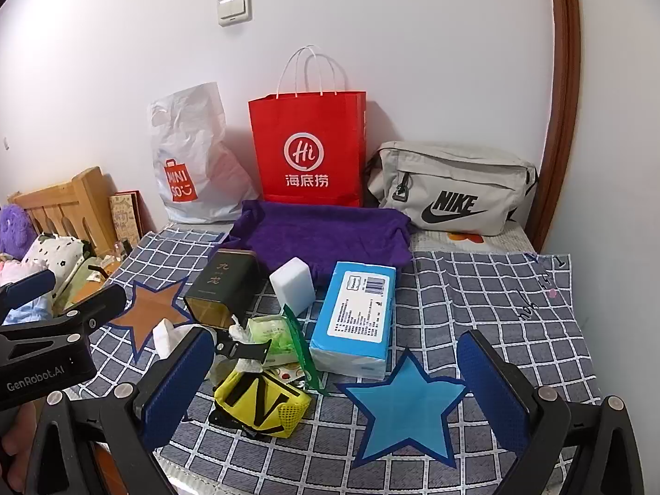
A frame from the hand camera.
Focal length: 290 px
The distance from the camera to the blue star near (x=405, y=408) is 29 centimeters.
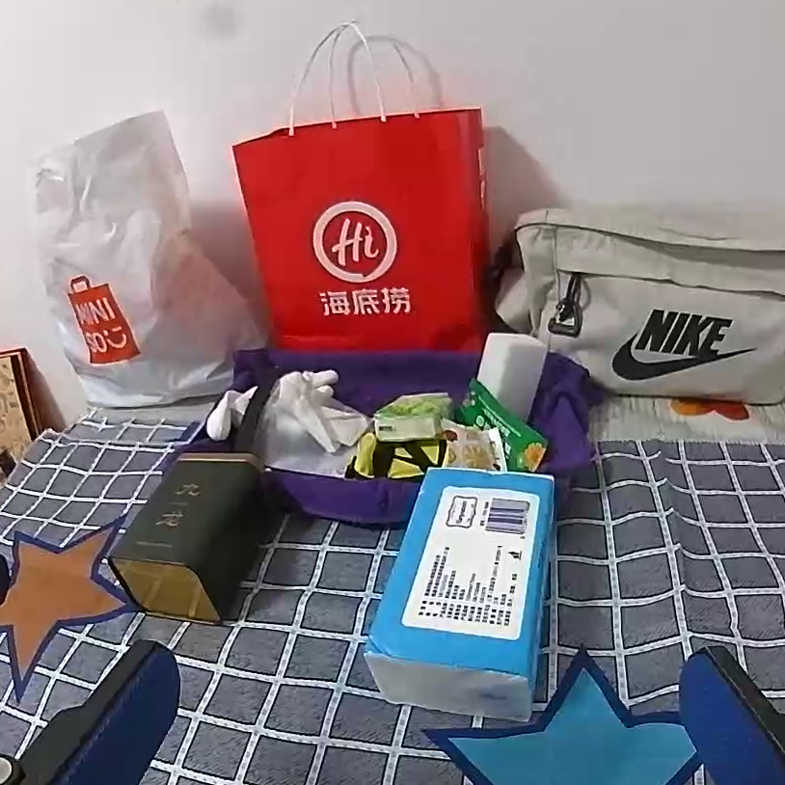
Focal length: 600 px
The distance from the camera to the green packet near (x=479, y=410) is 51 centimeters.
